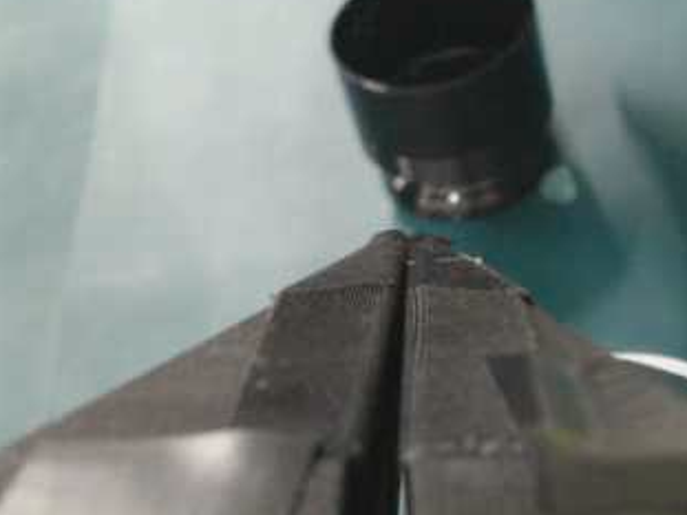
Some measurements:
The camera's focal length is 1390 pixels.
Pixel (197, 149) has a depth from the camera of 55.8 cm.
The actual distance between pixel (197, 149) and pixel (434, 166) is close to 12.4 cm.
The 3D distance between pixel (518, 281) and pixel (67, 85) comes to 24.4 cm.
